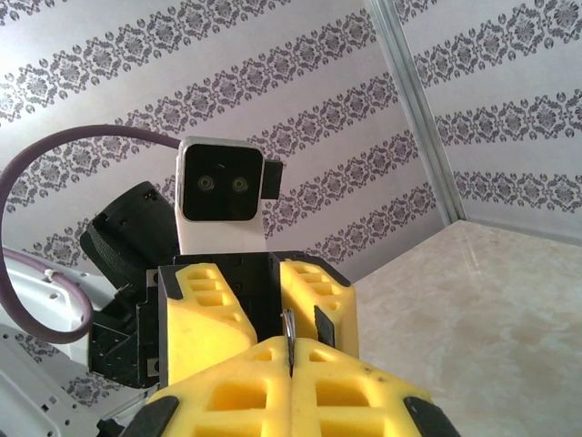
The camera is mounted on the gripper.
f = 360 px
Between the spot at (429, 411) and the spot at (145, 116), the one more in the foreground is the spot at (429, 411).
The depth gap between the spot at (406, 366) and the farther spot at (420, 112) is 0.29 m.
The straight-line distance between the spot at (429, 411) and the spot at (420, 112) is 0.82 m.
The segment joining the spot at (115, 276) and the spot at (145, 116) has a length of 0.49 m.
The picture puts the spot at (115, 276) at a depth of 0.26 m.
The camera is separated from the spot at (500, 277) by 0.58 m.
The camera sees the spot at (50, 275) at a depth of 0.31 m.
